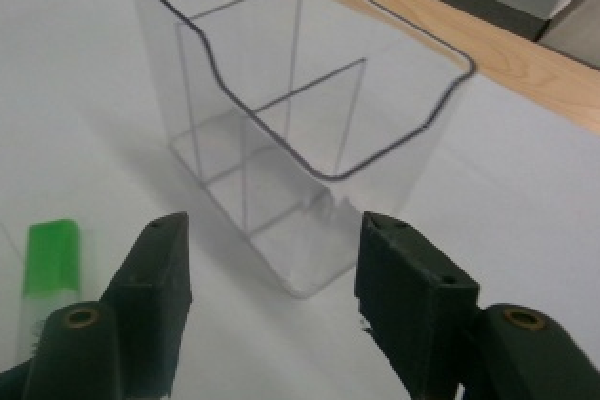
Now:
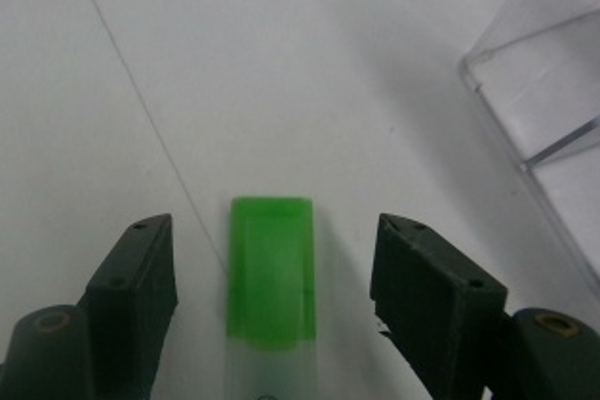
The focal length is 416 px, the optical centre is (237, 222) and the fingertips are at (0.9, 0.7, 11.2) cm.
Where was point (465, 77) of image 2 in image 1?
[171, 150]
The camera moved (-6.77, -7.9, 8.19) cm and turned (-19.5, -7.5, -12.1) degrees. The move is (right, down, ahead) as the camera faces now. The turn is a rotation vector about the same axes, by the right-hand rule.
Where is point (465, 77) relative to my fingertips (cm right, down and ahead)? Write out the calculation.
Same point in image 1: (171, 150)
Lens distortion: small
With the camera's turn undone = (171, 150) rotated by (19.5, 7.5, 12.1) degrees = (256, -18)
Shift in x = 256 - 465 = -209 px
Pixels from centre = 256 - 237 = 19 px
Depth = (focal length * move right - pixels from centre * move ahead) / shift = (416 * (-6.77) - 19 * 8.19) / (-209) = (-2816.32 - 155.61) / (-209) = -2971.93 / (-209) = 14.2 cm
Right of the camera = (x - centre x) * depth / focal length = (465 - 237) * 14.2 / 416 = 7.8 cm
Down from the camera = (y - centre y) * depth / focal length = (77 - 222) * 14.2 / 416 = -4.9 cm
Offset = (right, down, depth) - fingertips = (7.8, -4.9, 14.2) - (0.9, 0.7, 11.2) = (6.9, -5.6, 3.0) cm
Between the fingers? no
